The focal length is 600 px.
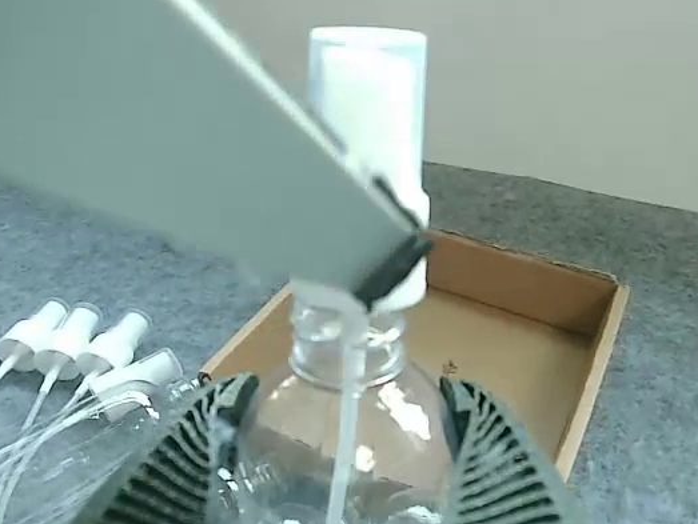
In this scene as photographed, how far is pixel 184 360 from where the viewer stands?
323mm

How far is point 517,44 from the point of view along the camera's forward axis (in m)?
0.423

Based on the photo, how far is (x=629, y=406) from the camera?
28.9 centimetres

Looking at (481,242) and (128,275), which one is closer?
(481,242)

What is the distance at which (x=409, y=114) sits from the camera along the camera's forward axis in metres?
0.084

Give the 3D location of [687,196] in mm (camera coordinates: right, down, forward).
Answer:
(241, -46, 426)

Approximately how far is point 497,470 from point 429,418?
0.69 inches

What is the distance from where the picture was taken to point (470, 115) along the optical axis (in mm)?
466

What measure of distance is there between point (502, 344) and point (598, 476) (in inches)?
3.34

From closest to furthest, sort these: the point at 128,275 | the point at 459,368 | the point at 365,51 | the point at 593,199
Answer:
the point at 365,51 < the point at 459,368 < the point at 128,275 < the point at 593,199

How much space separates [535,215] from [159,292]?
26.2 centimetres

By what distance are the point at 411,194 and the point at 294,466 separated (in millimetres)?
51

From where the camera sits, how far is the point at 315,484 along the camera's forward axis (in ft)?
0.335

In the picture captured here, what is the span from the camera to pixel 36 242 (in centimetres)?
41.8

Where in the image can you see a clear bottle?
[338, 446]

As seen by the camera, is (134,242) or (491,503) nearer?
(491,503)

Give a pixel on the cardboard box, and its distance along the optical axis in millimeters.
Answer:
(527, 339), 326 millimeters

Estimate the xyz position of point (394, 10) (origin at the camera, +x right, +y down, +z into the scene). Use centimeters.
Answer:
(3.4, -18.6, 44.9)

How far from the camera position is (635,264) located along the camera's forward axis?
380 mm
